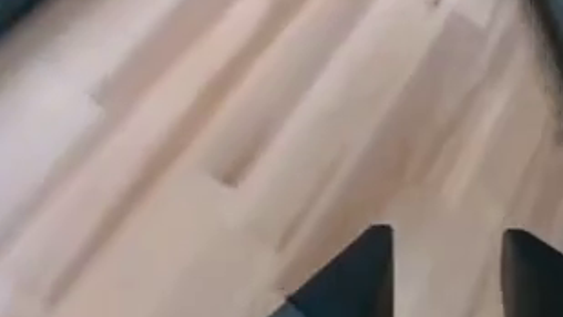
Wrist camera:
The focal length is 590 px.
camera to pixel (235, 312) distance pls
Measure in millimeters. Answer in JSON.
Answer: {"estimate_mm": 363}
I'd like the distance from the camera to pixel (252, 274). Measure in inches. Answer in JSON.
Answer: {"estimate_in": 14.7}
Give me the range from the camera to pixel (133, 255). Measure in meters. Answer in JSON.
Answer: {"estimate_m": 0.373}
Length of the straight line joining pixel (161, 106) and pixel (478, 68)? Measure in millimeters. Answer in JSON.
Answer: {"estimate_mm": 248}
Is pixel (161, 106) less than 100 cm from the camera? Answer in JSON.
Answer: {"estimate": true}
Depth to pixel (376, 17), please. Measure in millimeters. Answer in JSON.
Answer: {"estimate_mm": 480}
